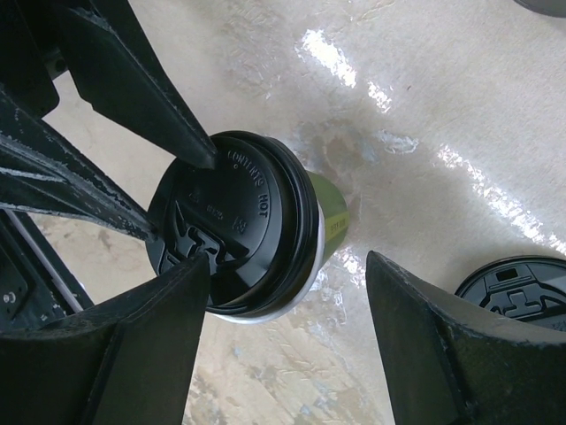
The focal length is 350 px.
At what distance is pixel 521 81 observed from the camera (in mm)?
208

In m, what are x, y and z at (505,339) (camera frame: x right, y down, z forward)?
(0.034, 0.019, 0.054)

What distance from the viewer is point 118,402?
0.072m

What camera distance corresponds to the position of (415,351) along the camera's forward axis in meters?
0.090

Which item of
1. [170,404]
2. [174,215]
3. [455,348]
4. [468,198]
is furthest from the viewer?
[468,198]

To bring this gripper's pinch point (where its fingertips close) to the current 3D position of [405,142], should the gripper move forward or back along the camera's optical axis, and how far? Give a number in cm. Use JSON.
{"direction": "forward", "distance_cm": 8.8}

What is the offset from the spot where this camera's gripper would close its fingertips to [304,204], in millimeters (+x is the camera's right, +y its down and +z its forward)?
(7, -24, -4)

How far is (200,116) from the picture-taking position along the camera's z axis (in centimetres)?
30.3

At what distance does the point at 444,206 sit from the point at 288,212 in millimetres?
137

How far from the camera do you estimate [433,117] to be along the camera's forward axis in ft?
0.753

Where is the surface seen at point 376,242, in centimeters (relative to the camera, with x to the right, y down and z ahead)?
(6.2, 1.7, 25.2)

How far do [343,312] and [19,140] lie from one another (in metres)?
0.225

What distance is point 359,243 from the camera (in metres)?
0.256

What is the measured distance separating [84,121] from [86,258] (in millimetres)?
146

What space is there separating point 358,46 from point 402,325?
21.1 cm

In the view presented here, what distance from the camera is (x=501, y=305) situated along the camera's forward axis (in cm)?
21.1

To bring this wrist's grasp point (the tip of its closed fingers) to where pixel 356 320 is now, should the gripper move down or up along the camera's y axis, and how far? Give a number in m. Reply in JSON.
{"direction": "down", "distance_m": 0.060}

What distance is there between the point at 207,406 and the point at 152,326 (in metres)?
0.289

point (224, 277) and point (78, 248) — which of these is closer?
point (224, 277)

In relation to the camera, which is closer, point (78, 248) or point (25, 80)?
point (25, 80)

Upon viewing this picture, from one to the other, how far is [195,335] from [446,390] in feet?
0.284

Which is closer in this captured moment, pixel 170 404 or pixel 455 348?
pixel 455 348

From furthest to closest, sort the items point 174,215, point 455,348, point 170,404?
point 174,215
point 170,404
point 455,348

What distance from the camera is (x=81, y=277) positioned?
384 mm

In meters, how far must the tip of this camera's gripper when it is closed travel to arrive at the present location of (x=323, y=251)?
0.016

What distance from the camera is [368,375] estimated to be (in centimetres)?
26.3

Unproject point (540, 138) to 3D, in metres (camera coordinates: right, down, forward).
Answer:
(0.151, -0.048, 0.207)
